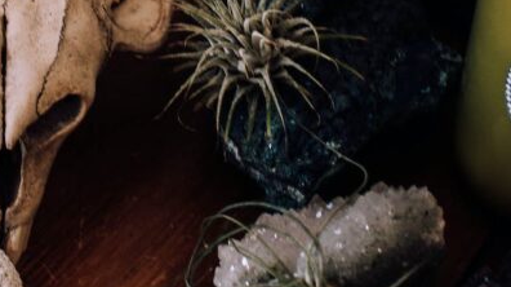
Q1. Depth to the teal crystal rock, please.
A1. roughly 26.6 inches

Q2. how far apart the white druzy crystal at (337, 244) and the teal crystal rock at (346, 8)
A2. roughly 3.4 inches

